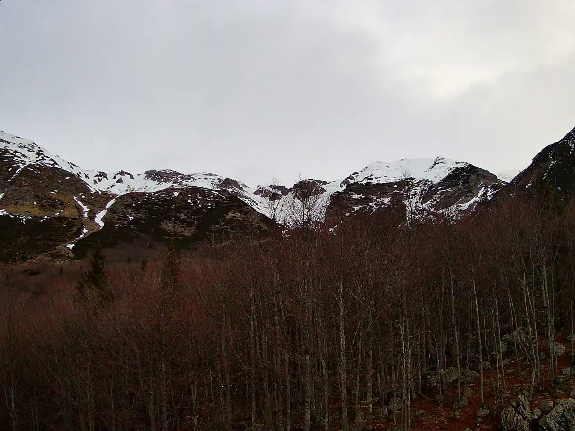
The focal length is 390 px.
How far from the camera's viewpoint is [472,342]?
28.2 meters

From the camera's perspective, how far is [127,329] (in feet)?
67.1

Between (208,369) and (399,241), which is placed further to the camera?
(208,369)

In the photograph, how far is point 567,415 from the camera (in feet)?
46.0

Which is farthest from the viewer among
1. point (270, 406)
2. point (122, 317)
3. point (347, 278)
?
point (122, 317)

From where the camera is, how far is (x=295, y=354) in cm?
1746

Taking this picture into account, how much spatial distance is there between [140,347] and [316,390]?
32.5ft

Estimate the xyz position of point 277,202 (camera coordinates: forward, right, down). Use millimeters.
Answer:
(18670, -447, -610)

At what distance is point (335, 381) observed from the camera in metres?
21.5

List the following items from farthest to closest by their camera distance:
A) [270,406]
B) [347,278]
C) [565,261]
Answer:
1. [565,261]
2. [270,406]
3. [347,278]

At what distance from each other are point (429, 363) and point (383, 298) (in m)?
13.8

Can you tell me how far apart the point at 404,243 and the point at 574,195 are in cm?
3026

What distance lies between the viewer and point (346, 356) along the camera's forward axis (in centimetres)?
1609

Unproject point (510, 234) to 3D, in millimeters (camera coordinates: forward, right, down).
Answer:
(18645, 11087, 946)

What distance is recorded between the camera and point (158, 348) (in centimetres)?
1917

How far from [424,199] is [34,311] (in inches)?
1559

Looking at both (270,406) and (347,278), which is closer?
(347,278)

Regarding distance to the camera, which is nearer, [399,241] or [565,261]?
[399,241]

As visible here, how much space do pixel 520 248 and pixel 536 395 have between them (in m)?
7.09

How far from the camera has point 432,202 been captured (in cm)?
3061

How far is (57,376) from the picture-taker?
24429 millimetres

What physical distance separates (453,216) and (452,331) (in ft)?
24.9

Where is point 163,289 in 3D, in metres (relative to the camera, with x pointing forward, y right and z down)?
(23.05, -7.01, 4.27)
